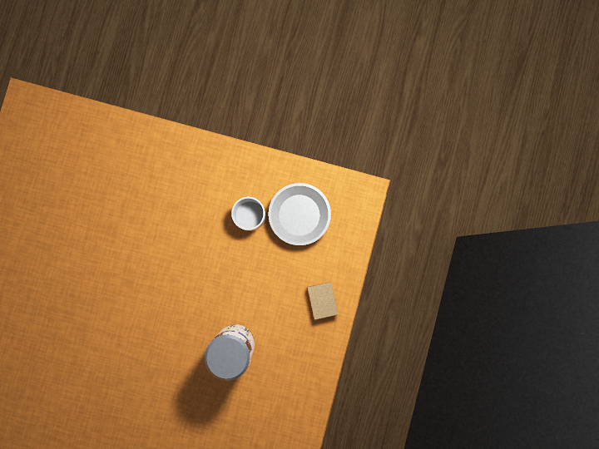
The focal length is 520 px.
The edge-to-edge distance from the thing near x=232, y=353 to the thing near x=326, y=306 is 10.5 cm.
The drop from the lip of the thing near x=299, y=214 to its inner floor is 2.4 cm.
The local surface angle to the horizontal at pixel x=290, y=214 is 0 degrees.
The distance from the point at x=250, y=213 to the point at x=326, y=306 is 20.1 cm.
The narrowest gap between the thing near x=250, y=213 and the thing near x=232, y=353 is 15.7 cm.
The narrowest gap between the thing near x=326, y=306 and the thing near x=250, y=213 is 12.8 cm.
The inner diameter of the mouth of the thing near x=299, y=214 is 9.4 cm.
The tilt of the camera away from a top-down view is 4 degrees.
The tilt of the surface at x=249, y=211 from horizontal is 0 degrees.
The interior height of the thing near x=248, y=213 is 4.3 cm.
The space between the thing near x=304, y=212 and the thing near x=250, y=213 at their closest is 0.5 cm.
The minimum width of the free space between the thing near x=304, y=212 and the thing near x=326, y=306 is 7.0 cm.
